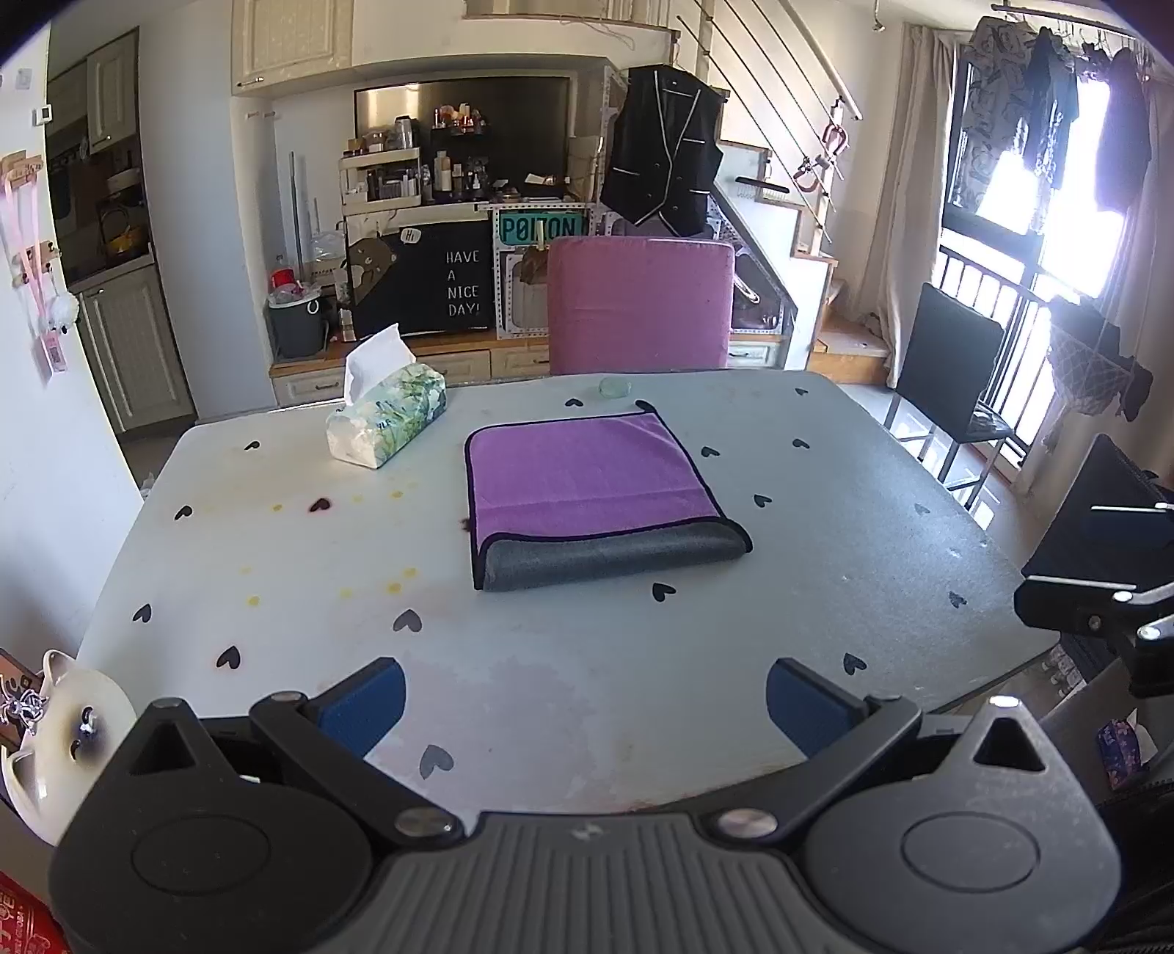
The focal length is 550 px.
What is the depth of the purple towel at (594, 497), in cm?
68.5
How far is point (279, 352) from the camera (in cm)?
209.4
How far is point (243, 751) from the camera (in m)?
0.083
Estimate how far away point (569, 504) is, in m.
0.647
